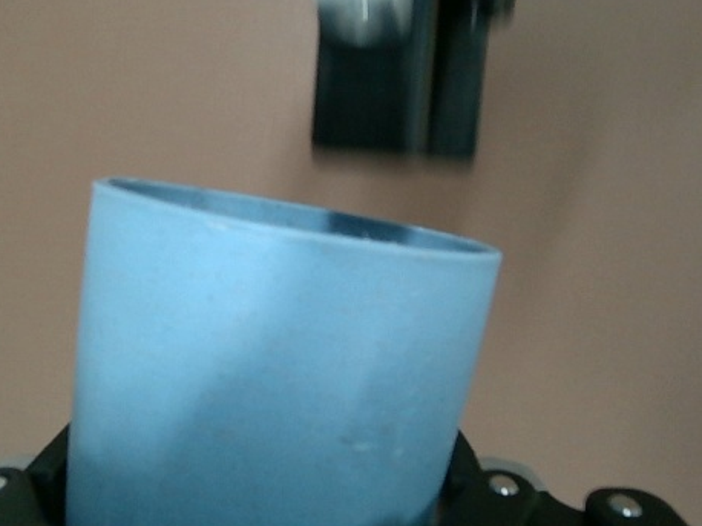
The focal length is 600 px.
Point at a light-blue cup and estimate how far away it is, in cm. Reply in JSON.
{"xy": [276, 350], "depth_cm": 9.3}
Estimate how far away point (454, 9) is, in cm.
24.9
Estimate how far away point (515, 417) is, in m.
0.468
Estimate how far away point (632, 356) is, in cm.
46.2
